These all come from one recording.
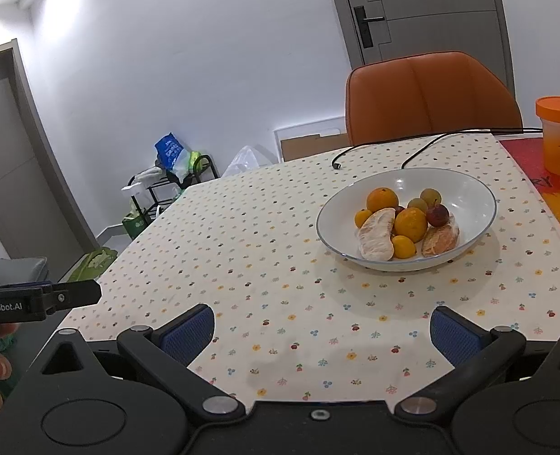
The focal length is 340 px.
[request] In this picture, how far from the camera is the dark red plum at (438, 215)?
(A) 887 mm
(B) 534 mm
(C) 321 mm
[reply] (C)
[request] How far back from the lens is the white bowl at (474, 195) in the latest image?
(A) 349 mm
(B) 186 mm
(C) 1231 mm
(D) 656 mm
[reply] (A)
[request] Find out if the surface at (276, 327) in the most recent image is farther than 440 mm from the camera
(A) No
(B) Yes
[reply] (A)
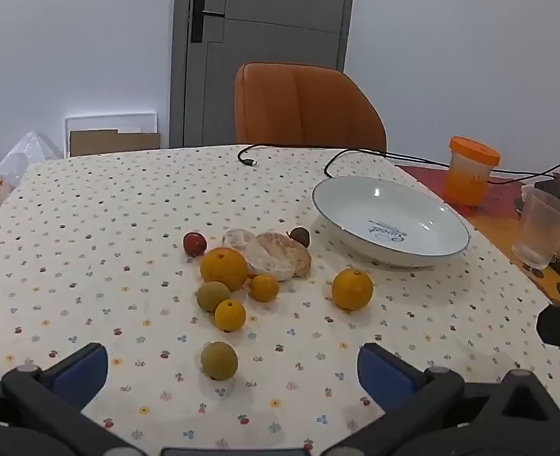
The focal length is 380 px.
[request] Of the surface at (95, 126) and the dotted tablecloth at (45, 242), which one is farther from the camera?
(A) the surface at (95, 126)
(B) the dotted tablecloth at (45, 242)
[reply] (A)
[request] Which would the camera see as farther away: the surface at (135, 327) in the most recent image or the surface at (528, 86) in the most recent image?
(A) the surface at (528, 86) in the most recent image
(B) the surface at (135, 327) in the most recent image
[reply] (A)
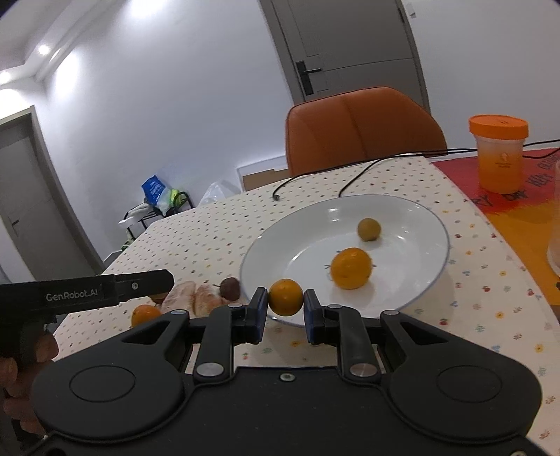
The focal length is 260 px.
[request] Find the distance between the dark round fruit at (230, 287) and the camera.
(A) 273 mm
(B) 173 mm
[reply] (A)
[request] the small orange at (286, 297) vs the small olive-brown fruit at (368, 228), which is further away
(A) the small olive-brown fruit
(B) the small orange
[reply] (A)
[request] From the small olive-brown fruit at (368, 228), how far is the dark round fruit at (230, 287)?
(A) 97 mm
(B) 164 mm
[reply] (B)
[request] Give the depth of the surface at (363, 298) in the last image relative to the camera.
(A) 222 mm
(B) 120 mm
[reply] (A)
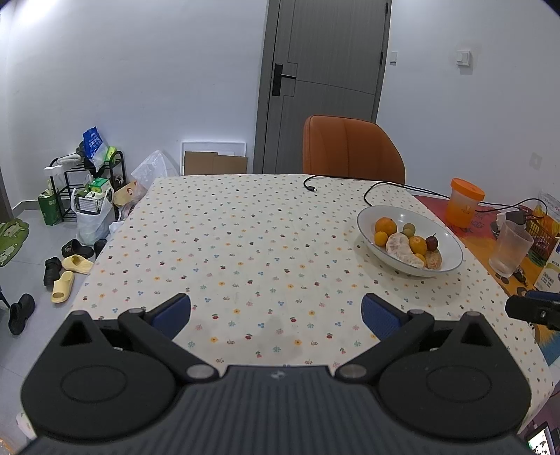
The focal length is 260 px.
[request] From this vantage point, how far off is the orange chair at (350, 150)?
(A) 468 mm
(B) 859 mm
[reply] (B)
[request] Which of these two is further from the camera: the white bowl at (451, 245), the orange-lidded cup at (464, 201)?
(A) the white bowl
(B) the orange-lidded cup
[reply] (B)
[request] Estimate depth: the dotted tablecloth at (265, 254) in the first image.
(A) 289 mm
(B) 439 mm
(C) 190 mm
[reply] (B)
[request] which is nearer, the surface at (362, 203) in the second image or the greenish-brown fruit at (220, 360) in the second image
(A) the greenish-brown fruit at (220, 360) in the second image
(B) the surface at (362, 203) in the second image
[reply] (A)
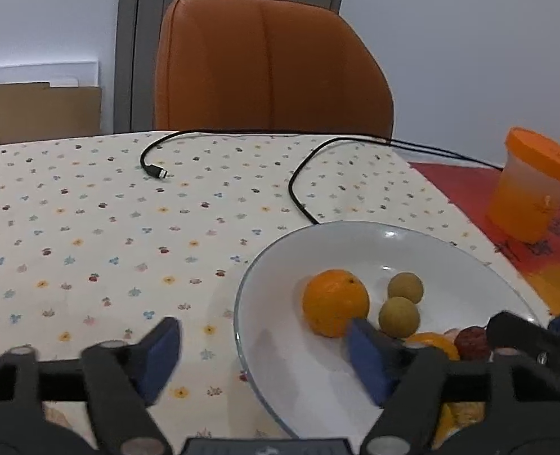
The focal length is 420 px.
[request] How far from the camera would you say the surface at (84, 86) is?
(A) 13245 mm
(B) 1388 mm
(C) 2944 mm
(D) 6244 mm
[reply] (B)
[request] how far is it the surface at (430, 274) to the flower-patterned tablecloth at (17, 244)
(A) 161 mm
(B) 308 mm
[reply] (B)
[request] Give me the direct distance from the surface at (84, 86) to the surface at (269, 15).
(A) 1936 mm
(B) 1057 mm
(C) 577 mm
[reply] (B)
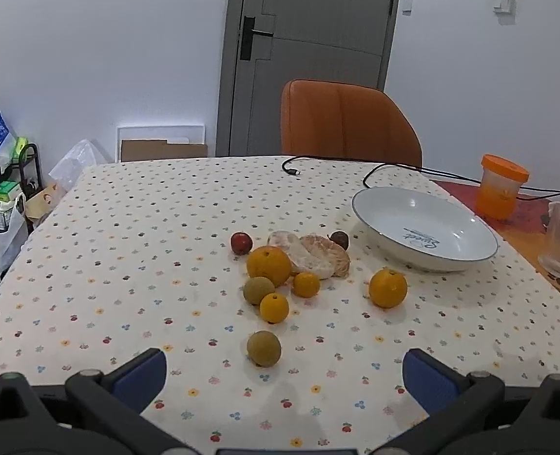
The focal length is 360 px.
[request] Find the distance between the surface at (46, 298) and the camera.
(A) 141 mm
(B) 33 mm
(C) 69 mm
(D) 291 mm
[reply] (D)
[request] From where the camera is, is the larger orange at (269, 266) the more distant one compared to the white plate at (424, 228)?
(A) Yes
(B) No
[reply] (B)
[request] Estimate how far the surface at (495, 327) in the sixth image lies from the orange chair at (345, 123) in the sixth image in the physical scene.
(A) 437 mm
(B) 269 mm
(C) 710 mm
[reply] (C)
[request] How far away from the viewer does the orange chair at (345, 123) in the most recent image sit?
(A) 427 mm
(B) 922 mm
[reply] (B)
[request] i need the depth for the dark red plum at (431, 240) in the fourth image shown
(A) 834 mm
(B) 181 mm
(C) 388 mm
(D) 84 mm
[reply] (C)
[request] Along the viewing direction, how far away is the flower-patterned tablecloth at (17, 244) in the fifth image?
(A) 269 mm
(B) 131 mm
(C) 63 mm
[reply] (A)
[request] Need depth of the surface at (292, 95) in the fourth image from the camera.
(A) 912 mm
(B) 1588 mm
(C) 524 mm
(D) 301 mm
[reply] (B)
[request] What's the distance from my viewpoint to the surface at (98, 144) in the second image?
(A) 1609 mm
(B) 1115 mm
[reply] (A)
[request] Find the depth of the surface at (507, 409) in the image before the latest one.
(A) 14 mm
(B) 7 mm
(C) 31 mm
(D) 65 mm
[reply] (D)
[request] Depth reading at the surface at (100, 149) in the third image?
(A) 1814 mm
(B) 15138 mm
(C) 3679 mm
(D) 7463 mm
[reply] (A)
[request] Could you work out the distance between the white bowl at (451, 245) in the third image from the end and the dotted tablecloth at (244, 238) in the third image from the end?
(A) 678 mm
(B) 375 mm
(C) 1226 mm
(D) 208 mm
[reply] (B)
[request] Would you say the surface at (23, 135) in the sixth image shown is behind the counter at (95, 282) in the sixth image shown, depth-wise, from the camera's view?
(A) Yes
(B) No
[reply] (A)
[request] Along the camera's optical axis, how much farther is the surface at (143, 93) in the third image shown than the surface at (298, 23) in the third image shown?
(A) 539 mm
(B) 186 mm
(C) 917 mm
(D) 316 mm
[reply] (D)
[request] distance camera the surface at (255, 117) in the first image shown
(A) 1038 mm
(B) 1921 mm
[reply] (B)
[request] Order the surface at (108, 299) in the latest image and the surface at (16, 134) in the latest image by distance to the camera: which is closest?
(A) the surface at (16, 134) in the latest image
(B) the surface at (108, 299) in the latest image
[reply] (B)
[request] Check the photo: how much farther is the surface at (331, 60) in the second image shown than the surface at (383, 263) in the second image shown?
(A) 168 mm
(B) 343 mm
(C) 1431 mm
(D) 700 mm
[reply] (C)
